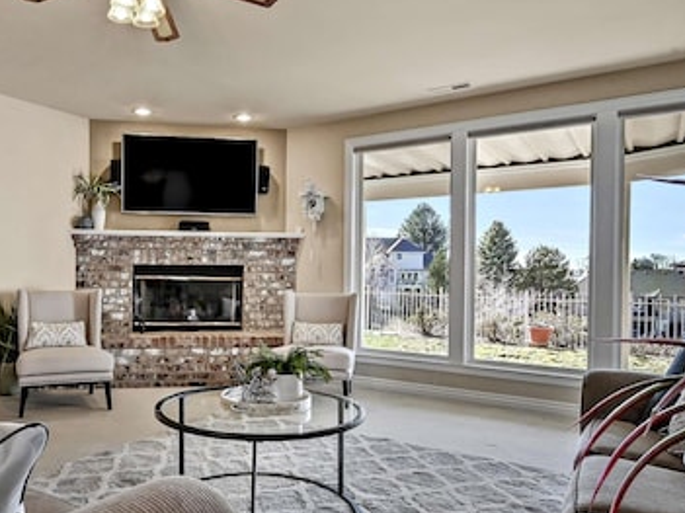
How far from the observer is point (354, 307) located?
546 centimetres

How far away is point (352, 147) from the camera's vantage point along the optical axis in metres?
5.91

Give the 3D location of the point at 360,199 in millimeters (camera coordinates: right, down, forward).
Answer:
(138, -535, 5971)

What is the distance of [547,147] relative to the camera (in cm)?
529

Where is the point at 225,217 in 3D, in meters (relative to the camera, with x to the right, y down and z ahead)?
(-1.21, -0.39, 6.11)

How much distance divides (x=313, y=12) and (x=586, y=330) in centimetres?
314

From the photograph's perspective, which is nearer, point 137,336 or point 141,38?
point 141,38

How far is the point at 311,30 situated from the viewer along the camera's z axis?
3.73 m

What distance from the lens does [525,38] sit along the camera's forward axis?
4.00m

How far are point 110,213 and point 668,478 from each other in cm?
509

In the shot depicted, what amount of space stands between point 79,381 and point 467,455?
272 centimetres

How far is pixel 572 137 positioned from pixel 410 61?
159 centimetres

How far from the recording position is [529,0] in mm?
3459

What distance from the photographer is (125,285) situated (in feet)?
18.6

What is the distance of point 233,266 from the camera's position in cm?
603

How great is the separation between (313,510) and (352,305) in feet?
9.40

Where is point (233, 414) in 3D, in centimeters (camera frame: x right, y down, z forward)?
(-50, 71, 267)

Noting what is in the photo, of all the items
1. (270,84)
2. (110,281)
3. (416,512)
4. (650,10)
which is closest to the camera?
(416,512)

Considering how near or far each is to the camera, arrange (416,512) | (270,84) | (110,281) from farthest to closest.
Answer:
(110,281) > (270,84) > (416,512)

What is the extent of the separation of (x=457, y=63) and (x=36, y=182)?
3662 mm

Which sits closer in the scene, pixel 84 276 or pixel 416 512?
pixel 416 512

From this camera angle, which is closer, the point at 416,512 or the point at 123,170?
the point at 416,512

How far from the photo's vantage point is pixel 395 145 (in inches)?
226
